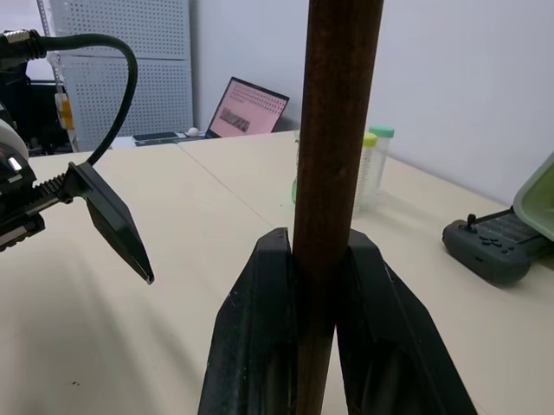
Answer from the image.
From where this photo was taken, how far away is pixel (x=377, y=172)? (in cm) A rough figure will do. Estimated at 48 cm.
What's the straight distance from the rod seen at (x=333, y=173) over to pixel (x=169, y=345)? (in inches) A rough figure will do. Just about 9 in.
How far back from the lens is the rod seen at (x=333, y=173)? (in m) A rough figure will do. The rod seen at (x=333, y=173) sits about 0.07 m away.
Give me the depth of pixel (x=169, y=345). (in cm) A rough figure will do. Around 26 cm.
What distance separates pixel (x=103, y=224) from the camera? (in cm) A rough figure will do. About 17 cm.
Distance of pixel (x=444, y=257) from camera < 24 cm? no
